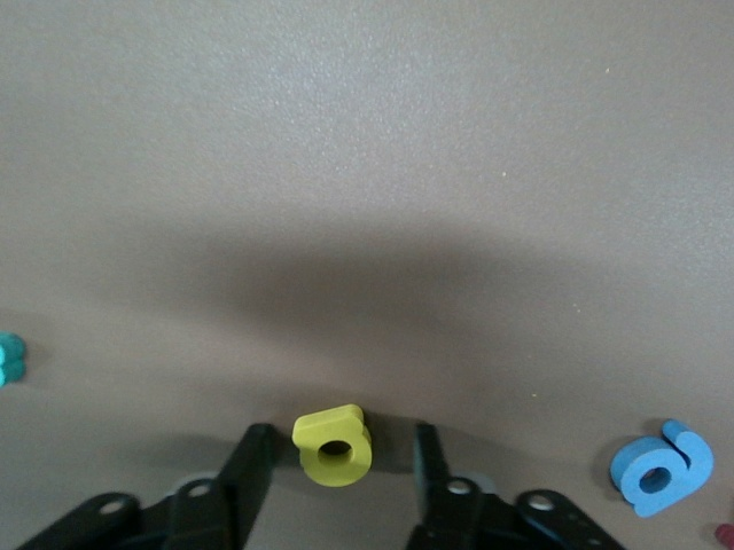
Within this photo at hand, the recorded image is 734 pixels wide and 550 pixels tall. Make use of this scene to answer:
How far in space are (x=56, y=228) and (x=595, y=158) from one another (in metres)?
0.169

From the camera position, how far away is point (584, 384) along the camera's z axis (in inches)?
6.04

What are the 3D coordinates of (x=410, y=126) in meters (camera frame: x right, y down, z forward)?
(0.012, -0.046, 0.134)

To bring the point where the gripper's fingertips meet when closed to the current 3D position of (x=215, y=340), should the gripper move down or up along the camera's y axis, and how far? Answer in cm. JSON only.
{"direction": "up", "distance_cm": 4.2}

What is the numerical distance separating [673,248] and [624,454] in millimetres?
74

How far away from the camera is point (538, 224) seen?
0.141 m

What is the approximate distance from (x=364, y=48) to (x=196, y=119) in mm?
54

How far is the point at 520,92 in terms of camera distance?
0.133m

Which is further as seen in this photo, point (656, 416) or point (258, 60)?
point (656, 416)

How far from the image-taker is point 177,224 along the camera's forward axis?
13.8cm

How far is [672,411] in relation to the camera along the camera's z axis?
15.7 cm

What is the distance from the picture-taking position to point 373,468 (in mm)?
158

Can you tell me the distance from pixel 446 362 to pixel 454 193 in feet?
0.185

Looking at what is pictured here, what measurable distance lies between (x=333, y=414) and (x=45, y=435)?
9.9cm

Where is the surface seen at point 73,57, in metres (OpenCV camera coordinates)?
(-0.085, -0.064, 0.127)

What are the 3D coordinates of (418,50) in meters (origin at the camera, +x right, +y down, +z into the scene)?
(0.014, -0.067, 0.129)

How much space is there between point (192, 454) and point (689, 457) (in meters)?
0.173

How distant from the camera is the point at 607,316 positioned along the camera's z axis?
5.85 inches

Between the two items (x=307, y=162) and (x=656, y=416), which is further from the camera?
(x=656, y=416)

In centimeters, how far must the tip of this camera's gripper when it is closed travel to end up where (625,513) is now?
10.9

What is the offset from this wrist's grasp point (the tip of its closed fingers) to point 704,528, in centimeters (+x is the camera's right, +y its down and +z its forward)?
(13.8, 3.3, 0.4)

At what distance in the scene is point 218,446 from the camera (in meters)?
0.154

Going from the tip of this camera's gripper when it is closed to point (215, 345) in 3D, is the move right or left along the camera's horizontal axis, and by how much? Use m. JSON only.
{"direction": "left", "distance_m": 0.041}

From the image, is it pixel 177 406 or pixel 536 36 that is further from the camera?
pixel 177 406

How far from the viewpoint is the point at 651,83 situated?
0.133 metres
